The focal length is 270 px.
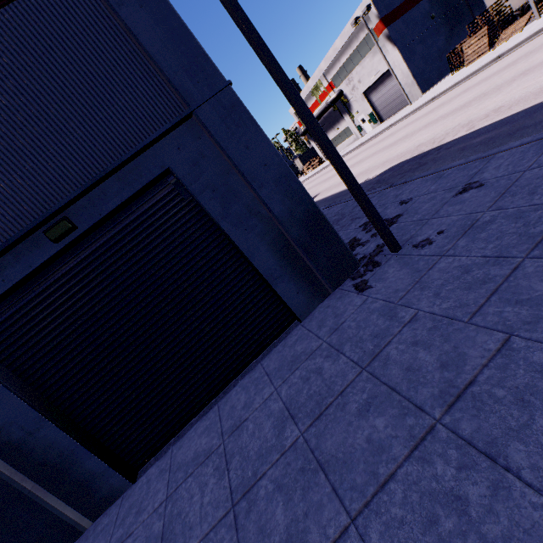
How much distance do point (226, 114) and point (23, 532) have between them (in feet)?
29.2

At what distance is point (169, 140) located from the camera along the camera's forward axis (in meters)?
5.45

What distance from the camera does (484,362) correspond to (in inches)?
114

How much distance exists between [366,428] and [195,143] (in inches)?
226

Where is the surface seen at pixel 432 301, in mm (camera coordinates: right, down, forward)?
(2427, 455, 4098)

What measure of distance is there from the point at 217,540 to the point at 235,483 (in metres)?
0.62

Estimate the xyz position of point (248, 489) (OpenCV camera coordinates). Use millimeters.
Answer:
(-309, 2895, 3598)

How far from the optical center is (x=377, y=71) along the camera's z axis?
31234 mm

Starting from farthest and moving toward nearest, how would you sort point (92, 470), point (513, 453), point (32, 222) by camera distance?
point (92, 470)
point (32, 222)
point (513, 453)

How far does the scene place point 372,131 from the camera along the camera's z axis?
35406mm

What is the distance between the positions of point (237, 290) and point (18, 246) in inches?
164

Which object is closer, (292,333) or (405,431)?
(405,431)

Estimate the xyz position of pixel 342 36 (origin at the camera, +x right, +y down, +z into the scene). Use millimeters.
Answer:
(8142, -27059, 31203)

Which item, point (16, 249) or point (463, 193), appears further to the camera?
point (463, 193)

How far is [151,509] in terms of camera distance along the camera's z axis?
180 inches

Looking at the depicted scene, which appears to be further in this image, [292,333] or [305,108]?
[292,333]

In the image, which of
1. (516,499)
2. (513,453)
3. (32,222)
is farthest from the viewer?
(32,222)

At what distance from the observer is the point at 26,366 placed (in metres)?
5.36

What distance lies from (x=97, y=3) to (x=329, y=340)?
7.50 meters

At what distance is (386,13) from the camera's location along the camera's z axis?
27.1m

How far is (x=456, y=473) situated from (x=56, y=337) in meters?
6.70

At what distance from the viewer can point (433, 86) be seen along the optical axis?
28.6m

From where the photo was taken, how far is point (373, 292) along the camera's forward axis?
5344 millimetres
